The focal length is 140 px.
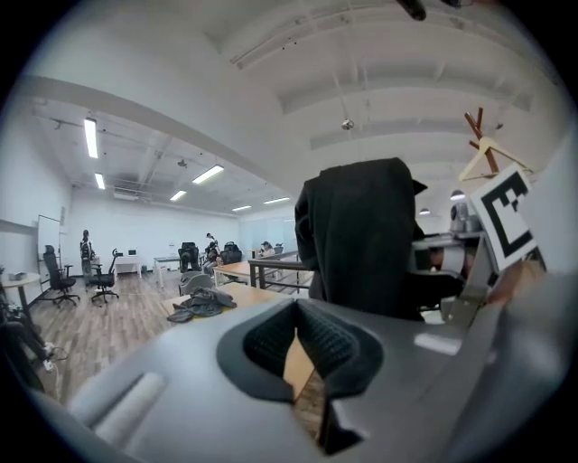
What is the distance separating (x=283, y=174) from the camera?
84.57 inches

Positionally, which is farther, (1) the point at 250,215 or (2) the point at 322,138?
(1) the point at 250,215

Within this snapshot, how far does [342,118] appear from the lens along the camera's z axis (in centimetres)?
237.6

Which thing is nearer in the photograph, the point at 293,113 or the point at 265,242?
the point at 293,113

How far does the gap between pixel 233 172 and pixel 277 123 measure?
114.06 inches

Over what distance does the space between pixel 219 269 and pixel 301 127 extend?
3.468m

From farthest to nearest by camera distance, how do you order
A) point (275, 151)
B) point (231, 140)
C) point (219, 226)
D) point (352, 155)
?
point (219, 226) > point (352, 155) > point (275, 151) > point (231, 140)

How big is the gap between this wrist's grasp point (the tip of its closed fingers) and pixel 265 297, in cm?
121.4

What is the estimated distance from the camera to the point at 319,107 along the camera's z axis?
6.939ft

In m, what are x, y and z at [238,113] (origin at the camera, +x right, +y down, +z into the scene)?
(-0.620, -1.357, 1.225)

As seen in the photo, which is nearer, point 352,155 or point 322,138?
point 322,138

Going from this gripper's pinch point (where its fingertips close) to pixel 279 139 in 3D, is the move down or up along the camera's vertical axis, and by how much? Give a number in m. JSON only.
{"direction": "up", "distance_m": 1.578}

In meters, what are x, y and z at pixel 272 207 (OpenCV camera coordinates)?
(-0.964, -1.113, 6.353)

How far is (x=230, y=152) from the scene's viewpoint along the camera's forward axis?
1252 millimetres

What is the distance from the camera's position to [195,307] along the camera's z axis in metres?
0.778

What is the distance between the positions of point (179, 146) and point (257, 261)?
370.3cm

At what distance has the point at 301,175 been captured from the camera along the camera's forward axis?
9.295 feet

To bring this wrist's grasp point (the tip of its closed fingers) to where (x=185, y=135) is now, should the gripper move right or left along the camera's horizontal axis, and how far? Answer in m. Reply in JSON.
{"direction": "left", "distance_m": 0.935}

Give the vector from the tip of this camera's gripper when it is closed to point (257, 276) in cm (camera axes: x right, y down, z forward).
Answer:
(-43.7, 50.5, 149.5)

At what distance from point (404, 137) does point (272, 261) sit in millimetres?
4436

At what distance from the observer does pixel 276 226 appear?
623.6 cm

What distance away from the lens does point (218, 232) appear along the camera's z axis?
621.3 centimetres

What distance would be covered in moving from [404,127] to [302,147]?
104.96 inches

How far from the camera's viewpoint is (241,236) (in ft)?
21.845

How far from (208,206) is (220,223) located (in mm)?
1050

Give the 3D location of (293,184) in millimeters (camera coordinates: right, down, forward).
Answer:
(25, -880, 2523)

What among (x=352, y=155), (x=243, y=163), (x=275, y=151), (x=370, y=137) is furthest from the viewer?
(x=352, y=155)
